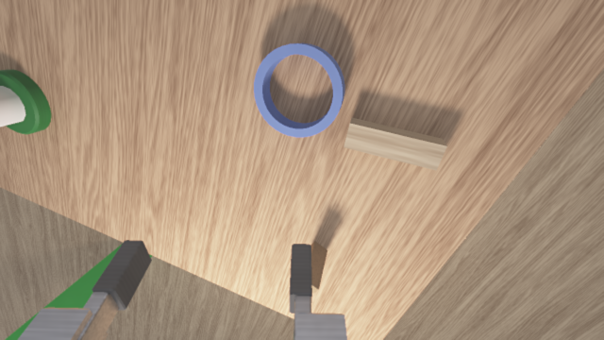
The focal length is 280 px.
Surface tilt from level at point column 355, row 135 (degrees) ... 0
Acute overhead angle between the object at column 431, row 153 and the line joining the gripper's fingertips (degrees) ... 9
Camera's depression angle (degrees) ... 62
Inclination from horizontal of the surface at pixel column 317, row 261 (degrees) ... 90
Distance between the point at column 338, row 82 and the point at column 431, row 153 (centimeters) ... 11.9
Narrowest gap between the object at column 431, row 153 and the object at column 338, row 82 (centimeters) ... 1.6
